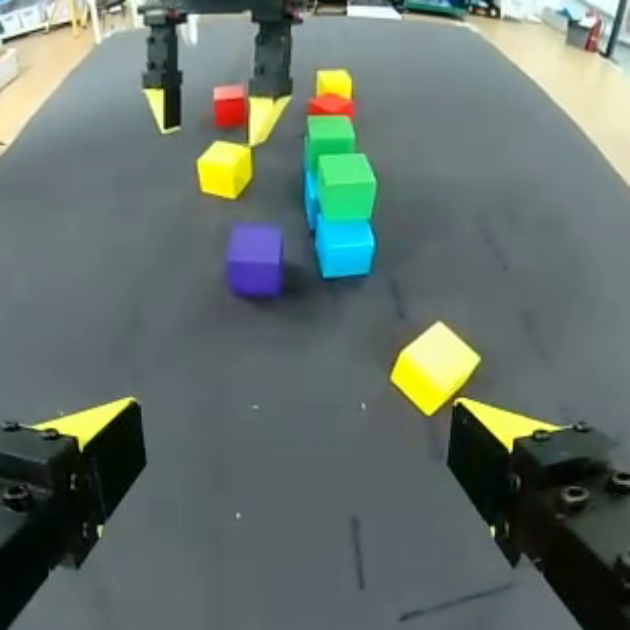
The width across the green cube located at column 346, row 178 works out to 0.033 m.
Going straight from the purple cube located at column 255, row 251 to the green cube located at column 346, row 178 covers 0.066 m.
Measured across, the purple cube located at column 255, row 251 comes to 0.032 m.
